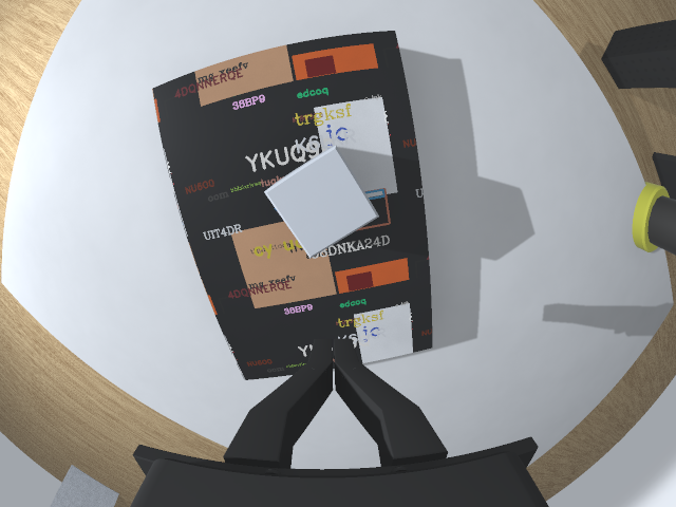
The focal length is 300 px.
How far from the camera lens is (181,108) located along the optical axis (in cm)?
16.3

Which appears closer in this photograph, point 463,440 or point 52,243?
point 52,243

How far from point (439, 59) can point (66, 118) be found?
0.33 meters

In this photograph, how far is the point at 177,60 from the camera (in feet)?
0.56

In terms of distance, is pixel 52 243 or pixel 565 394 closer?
pixel 52 243

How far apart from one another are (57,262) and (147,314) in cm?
12.7

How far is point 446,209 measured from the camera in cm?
22.6

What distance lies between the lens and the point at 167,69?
6.81 inches

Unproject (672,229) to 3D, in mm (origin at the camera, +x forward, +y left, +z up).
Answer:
(184, -380, 27)

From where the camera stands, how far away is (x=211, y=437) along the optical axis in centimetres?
31.0

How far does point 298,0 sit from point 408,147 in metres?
0.14

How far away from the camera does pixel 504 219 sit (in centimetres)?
23.1

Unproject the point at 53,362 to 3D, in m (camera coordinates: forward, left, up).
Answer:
(1.012, 1.537, -0.590)

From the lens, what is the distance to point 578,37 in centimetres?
65.1

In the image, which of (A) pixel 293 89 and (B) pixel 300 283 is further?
(B) pixel 300 283

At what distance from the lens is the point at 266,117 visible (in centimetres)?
17.1

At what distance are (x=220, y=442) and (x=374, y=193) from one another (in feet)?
1.17
